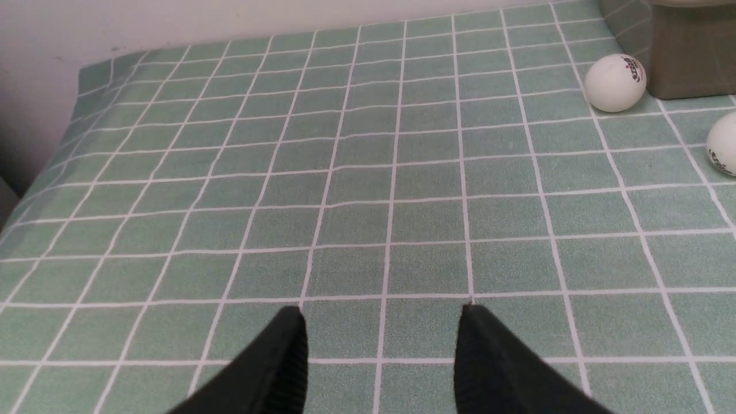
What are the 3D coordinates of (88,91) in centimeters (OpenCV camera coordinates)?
(-27.9, -12.0, 51.6)

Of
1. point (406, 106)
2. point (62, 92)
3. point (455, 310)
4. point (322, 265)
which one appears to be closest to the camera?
point (455, 310)

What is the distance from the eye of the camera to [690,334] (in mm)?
246

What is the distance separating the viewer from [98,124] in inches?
18.44

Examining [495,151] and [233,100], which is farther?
[233,100]

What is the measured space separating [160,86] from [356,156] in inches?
9.47

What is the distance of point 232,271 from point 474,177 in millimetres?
167

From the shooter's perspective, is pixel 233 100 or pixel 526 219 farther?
pixel 233 100

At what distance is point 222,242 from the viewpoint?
0.336m

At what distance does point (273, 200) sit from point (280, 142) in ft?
0.227

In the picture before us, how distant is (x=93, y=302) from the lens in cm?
31.3

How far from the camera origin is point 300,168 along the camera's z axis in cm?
38.1

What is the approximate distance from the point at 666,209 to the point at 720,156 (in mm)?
43

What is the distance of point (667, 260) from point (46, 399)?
13.13 inches

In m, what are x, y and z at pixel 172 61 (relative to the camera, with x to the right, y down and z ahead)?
(-0.205, -0.158, 0.541)

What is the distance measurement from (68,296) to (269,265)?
126 millimetres

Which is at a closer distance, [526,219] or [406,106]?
[526,219]

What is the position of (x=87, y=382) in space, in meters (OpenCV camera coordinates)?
(-0.148, 0.088, 0.273)

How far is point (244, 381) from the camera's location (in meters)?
0.083

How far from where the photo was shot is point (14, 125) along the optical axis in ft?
2.229

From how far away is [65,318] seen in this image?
30.7 centimetres

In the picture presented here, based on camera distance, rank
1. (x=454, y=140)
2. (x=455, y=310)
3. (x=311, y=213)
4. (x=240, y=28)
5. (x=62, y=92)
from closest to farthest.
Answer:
(x=455, y=310), (x=311, y=213), (x=454, y=140), (x=240, y=28), (x=62, y=92)

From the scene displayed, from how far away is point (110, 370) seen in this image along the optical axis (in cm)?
27.7
